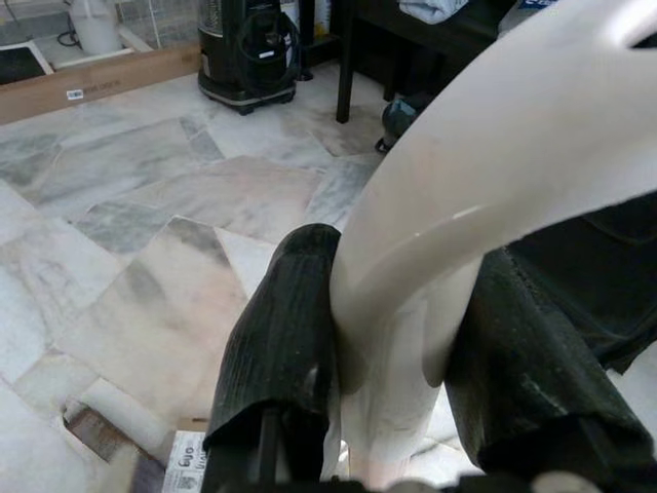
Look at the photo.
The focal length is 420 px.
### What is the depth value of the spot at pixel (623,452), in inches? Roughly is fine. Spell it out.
three inches

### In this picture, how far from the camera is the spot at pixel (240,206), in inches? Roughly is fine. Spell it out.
forty-five inches

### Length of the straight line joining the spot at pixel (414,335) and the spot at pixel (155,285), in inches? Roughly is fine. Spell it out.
thirty-nine inches

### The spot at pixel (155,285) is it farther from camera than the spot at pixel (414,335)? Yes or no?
yes

